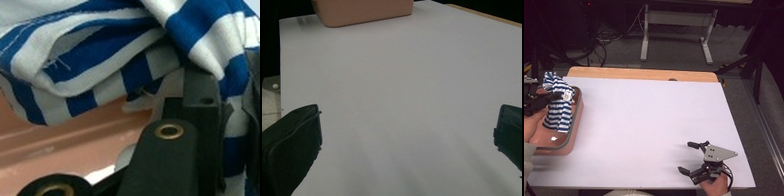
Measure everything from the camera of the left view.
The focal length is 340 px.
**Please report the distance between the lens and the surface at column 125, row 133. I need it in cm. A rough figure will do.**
Depth: 28 centimeters.

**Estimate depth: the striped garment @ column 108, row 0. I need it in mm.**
The camera is 107 millimeters from the striped garment @ column 108, row 0.

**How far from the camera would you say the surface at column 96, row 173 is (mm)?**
Approximately 258 millimeters.

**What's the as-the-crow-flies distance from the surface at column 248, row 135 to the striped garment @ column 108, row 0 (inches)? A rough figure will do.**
I get 2 inches.

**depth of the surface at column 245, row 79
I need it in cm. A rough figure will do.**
Maybe 9 centimeters.

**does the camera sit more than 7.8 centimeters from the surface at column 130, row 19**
yes

